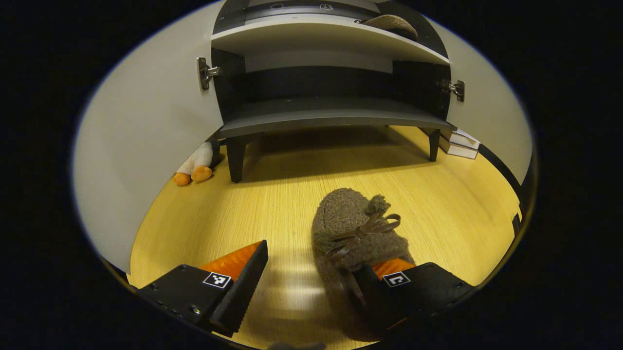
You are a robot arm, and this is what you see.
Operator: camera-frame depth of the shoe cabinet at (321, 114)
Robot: Roughly 201 mm
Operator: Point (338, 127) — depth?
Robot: Roughly 438 mm
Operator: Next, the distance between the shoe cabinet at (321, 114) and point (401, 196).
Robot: Roughly 183 mm
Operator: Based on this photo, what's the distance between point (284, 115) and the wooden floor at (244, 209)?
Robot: Roughly 167 mm
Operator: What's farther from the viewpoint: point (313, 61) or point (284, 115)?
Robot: Point (313, 61)
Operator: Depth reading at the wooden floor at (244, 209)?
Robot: Roughly 212 mm
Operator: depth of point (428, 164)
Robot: Roughly 273 mm
